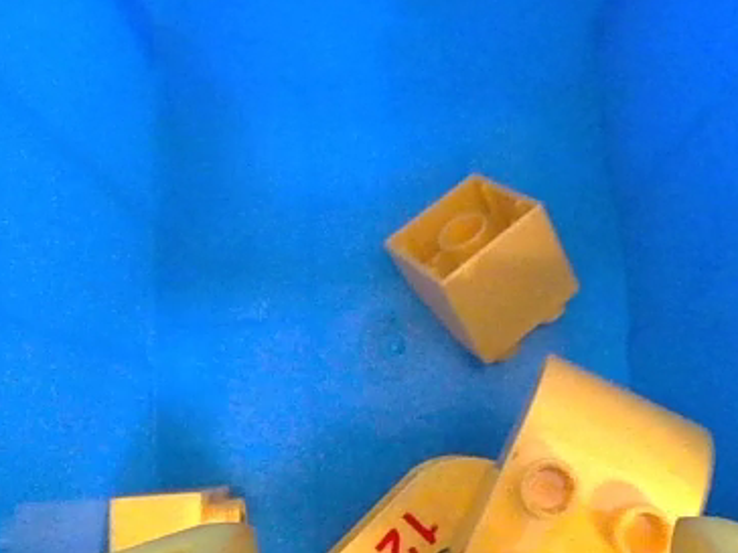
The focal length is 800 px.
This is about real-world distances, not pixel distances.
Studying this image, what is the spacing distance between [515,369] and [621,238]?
0.05m

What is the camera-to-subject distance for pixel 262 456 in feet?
0.68

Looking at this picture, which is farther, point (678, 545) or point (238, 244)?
point (238, 244)

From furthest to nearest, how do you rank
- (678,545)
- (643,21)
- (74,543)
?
(643,21) > (74,543) > (678,545)

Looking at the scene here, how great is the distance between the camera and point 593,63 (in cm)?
22.8

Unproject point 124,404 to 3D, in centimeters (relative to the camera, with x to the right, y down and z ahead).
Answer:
(-5.6, 2.9, 19.0)

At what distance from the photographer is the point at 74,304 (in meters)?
0.17

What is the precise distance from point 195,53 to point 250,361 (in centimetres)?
9.0

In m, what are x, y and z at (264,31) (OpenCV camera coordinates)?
(-0.030, -0.071, 0.232)

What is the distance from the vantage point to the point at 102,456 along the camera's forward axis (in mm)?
175

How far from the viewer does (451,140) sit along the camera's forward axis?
22.5cm

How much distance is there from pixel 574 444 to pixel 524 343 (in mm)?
84

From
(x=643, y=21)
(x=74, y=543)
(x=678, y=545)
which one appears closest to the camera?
(x=678, y=545)

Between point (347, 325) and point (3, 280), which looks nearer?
point (3, 280)

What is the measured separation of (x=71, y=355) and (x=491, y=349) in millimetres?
97

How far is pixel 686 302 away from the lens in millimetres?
172

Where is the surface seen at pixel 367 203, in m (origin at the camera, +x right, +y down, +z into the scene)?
(0.000, -0.020, 0.222)

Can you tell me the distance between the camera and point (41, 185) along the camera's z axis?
15.4 cm

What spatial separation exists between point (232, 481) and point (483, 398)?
0.222 ft

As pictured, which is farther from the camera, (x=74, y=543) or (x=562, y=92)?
(x=562, y=92)

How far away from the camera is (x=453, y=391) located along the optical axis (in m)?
0.21

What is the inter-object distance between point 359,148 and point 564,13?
0.07 m

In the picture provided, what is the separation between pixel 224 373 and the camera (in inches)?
8.36
